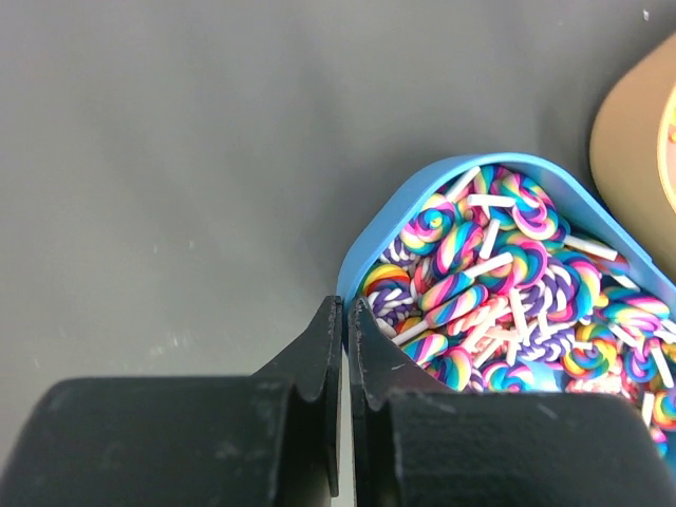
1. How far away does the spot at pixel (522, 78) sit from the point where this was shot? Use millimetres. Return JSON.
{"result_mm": 175}
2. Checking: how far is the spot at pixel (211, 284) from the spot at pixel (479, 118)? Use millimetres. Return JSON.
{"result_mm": 134}
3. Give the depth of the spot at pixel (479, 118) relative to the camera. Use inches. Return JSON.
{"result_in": 6.9}
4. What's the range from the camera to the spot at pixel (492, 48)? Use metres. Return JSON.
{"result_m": 0.171}
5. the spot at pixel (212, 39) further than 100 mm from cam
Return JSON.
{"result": true}
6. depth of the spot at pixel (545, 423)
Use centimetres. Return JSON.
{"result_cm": 3.2}
